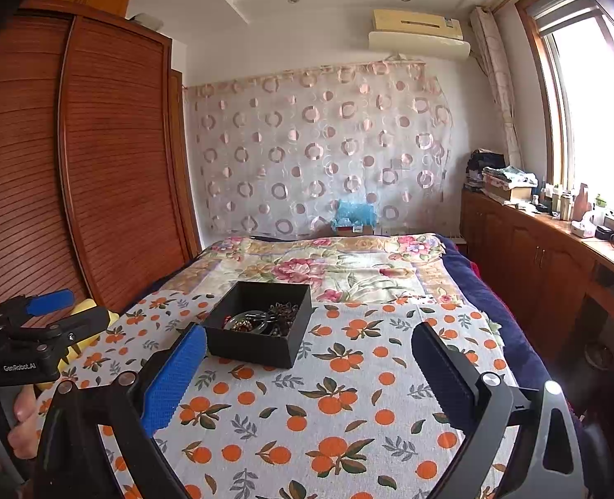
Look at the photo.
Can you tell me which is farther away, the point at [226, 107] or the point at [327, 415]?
the point at [226, 107]

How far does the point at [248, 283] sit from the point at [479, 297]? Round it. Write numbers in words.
thirty-five inches

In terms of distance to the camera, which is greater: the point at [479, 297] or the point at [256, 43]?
the point at [256, 43]

